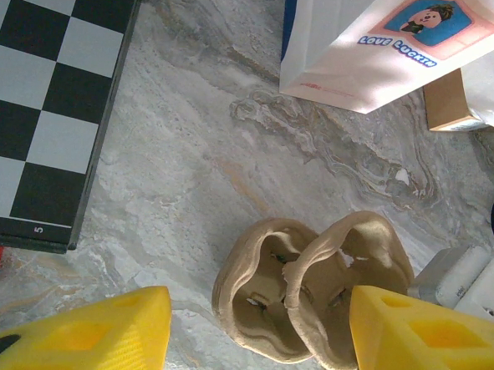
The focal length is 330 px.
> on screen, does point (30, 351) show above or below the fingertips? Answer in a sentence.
In the image, point (30, 351) is below the fingertips.
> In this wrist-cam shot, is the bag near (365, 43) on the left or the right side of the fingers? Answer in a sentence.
Horizontally, the bag near (365, 43) is offset from the gripper to the right.
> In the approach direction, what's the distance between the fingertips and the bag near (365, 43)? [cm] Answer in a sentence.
The along-axis distance from the fingertips to the bag near (365, 43) works out to 21.1 centimeters.
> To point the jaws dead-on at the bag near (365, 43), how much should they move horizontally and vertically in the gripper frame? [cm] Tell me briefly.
Move the gripper 8.3 centimeters right and 6.0 centimeters up.
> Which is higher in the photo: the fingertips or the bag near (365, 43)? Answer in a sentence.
The bag near (365, 43) is higher in the photo.
